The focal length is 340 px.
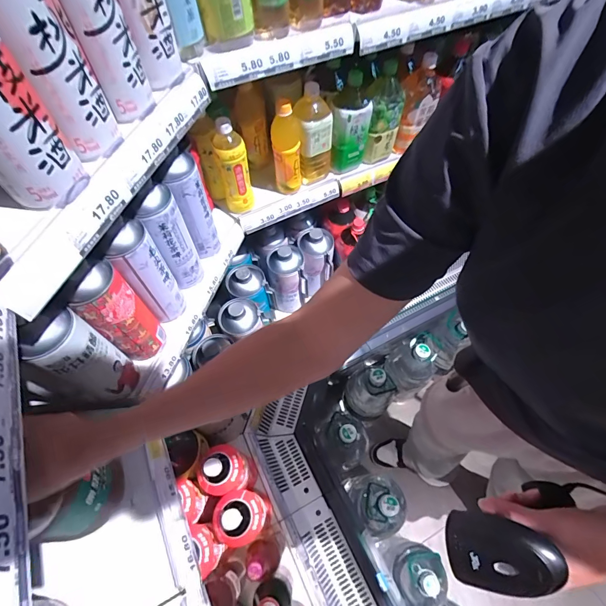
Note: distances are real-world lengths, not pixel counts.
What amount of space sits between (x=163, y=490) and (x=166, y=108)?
1.829ft

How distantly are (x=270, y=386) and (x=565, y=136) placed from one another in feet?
1.007

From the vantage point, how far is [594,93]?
6.56 inches

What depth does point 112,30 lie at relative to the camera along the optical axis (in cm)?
36.3

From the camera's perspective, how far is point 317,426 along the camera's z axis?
1054 millimetres

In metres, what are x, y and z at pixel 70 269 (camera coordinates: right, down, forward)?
(-0.252, -0.037, 0.366)

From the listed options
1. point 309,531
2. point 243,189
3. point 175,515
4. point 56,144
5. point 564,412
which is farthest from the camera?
point 309,531

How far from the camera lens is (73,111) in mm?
353

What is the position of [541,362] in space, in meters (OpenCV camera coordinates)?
(0.243, 0.060, 0.343)

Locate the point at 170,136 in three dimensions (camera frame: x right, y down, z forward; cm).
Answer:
(-18.5, -23.2, 47.0)

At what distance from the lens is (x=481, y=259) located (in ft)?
0.843

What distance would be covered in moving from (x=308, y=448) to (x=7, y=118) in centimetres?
100.4

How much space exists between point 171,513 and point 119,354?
0.255m

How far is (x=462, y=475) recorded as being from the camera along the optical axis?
1.262m

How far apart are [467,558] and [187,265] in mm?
590

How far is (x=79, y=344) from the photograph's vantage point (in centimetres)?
44.2

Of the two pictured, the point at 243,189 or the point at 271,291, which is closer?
the point at 243,189

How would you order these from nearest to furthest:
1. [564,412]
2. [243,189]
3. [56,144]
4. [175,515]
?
1. [56,144]
2. [564,412]
3. [175,515]
4. [243,189]

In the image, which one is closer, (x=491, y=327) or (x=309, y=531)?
(x=491, y=327)

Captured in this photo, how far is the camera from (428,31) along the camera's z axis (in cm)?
62.8

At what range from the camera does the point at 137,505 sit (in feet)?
1.655

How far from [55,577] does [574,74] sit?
0.743 m

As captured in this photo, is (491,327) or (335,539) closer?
(491,327)
